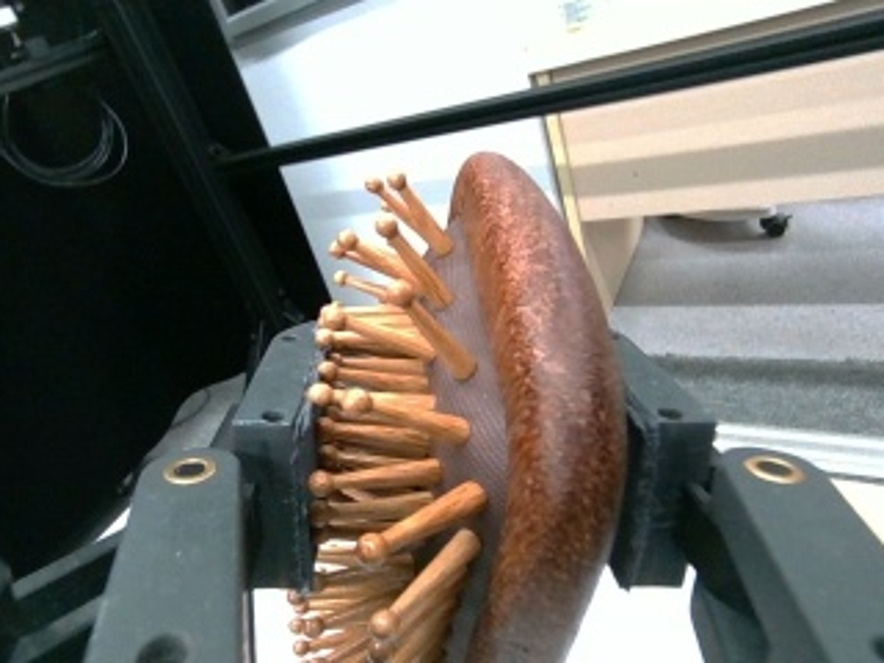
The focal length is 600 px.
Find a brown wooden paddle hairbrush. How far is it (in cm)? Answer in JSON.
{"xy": [468, 396], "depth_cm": 8.6}
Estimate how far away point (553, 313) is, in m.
0.07
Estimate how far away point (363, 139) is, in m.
1.13
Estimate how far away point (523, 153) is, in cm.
132.3
